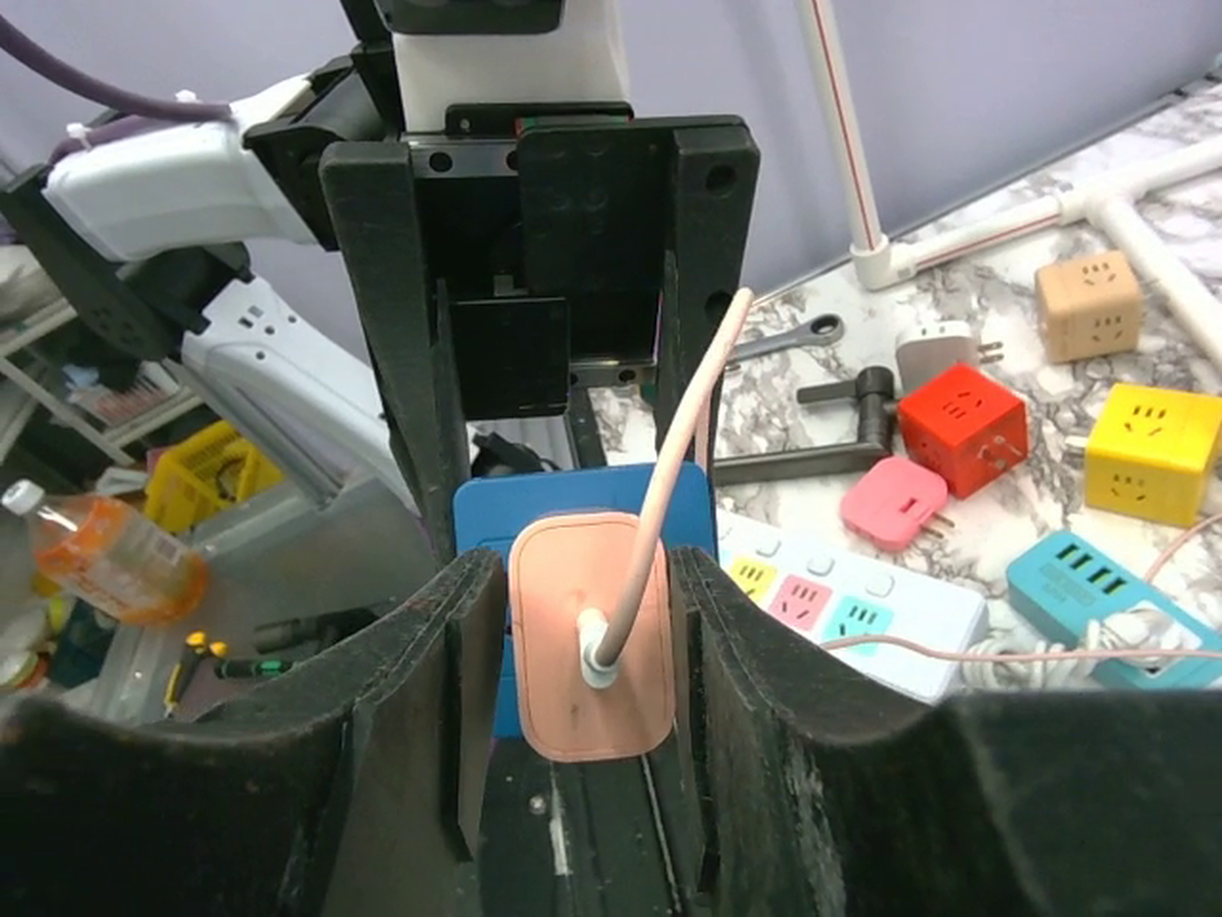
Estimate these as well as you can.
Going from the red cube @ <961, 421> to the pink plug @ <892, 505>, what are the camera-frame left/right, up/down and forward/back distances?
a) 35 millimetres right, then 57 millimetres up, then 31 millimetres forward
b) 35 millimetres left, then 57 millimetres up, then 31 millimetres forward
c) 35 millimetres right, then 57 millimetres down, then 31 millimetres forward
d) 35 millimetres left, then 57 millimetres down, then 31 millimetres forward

d)

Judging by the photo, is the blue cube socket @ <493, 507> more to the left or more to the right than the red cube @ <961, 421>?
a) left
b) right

a)

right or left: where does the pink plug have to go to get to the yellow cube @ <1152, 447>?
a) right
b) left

a)

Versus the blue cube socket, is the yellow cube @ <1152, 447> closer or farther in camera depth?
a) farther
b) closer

a)

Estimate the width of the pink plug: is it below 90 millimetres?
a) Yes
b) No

a)

